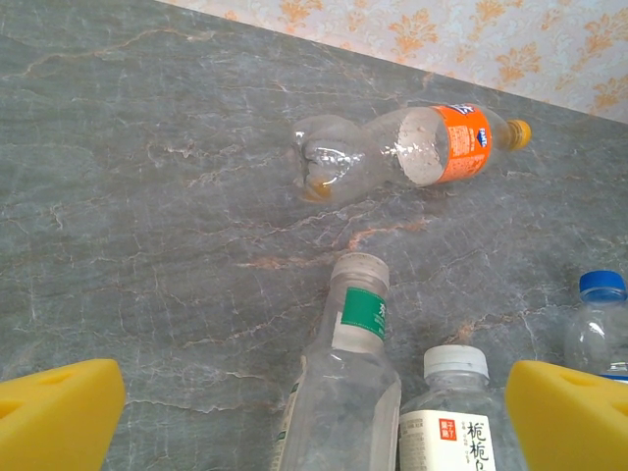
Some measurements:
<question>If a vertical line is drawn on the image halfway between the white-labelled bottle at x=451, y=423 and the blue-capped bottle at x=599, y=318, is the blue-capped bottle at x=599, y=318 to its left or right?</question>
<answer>right</answer>
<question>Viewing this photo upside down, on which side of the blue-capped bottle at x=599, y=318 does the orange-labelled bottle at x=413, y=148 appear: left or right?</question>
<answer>right</answer>
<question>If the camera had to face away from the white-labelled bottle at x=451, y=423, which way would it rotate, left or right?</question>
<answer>left</answer>
